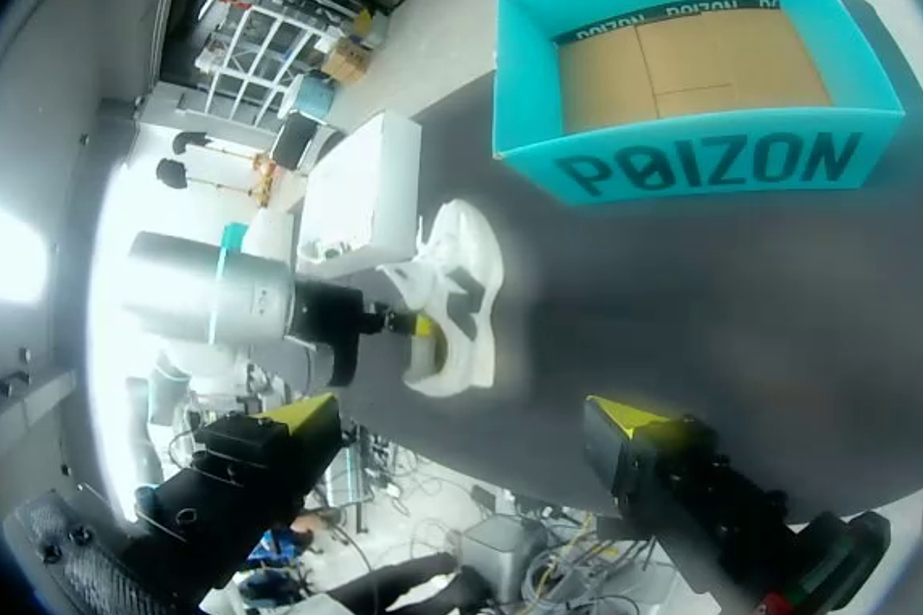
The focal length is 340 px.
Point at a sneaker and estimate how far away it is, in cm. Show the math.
Pixel: (452, 281)
Edges: (433, 223), (468, 385)
Size in pixels = √((468 - 433)² + (385 - 223)²) = 166 px
Physical size ≈ 24.3 cm
Depth = focal length · physical size / size in pixels = 340 · 24.3 / 166 = 49.8 cm
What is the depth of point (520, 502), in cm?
104.2
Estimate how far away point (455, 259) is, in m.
0.471
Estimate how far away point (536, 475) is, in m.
0.405
